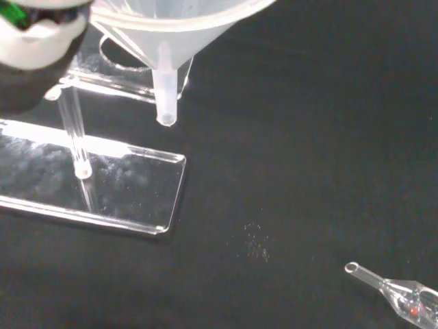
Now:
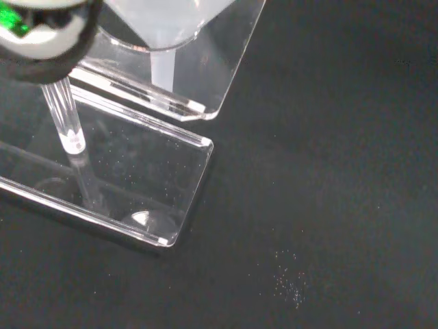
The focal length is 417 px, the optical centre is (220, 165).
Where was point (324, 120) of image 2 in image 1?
[265, 131]
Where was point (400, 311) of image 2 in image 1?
[343, 253]
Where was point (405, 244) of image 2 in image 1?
[339, 207]
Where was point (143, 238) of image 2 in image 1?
[144, 230]
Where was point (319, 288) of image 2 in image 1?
[280, 245]
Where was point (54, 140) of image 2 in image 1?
[68, 171]
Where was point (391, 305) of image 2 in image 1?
[335, 249]
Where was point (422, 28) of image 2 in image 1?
[328, 60]
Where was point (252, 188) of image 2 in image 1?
[220, 184]
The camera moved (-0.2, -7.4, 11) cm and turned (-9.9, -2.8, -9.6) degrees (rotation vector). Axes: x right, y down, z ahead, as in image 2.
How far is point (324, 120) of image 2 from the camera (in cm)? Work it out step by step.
Same point in image 1: (265, 131)
Lens distortion: small
Corrected for the turn = (265, 131) rotated by (9.9, 2.8, 9.6) degrees = (299, 67)
Parallax in y = 67 - 120 = -53 px
Pixels from centre = 67 - 165 = -98 px
Depth = (focal length * move down - pixels from centre * move ahead) / parallax = (417 * (-7.4) - (-98) * 11) / (-53) = (-3085.8 - (-1078)) / (-53) = -2007.8 / (-53) = 37.9 cm
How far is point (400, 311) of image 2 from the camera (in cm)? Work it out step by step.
Same point in image 1: (343, 253)
Lens distortion: small
Corrected for the turn = (343, 253) rotated by (9.9, 2.8, 9.6) degrees = (352, 201)
Parallax in y = 201 - 311 = -110 px
Pixels from centre = 201 - 165 = 36 px
Depth = (focal length * move down - pixels from centre * move ahead) / parallax = (417 * (-7.4) - 36 * 11) / (-110) = (-3085.8 - 396) / (-110) = -3481.8 / (-110) = 31.7 cm
